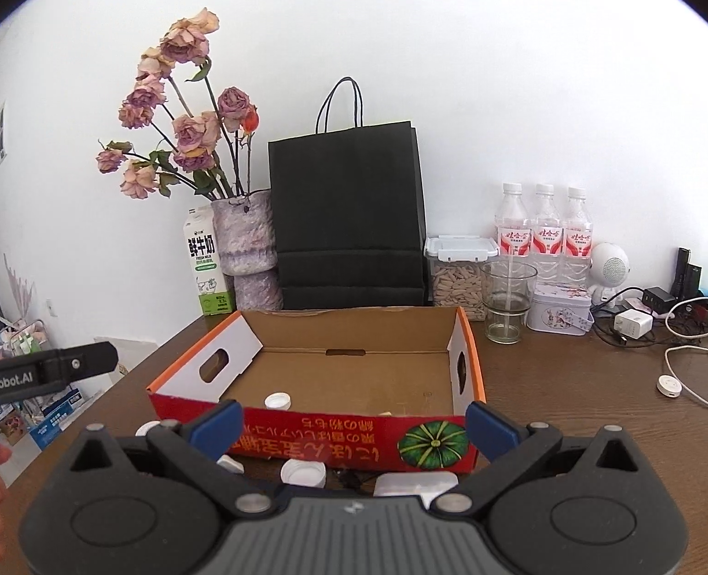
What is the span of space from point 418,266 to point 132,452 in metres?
0.49

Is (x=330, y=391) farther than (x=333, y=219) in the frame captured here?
No

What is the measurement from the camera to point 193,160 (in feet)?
1.59

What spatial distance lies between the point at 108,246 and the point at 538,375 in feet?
3.84

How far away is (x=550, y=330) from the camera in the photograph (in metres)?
0.48

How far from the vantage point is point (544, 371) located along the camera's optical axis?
1.276ft

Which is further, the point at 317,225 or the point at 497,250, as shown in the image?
the point at 317,225

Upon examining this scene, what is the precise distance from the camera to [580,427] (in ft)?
0.93

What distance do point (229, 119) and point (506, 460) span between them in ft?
1.83

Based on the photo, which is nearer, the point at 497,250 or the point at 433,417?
the point at 433,417

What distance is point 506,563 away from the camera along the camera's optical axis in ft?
0.12

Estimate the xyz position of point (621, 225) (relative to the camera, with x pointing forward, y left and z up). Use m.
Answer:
(0.501, -0.512, 0.136)

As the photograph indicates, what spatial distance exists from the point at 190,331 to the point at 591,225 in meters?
0.79

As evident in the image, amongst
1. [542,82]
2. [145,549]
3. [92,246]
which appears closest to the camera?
[145,549]

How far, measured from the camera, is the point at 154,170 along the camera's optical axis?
527 millimetres

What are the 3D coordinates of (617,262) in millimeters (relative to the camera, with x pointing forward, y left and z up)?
(469, -463, 58)

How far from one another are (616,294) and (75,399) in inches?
82.65

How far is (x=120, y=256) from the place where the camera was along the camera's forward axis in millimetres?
879

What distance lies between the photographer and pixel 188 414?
28.8 cm

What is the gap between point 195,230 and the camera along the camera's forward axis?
64.5 cm

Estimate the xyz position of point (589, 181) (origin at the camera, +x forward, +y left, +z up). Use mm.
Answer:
(499, -431, 210)

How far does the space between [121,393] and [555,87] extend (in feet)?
2.98

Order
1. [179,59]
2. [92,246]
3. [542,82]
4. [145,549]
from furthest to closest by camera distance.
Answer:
[92,246] > [542,82] > [179,59] > [145,549]
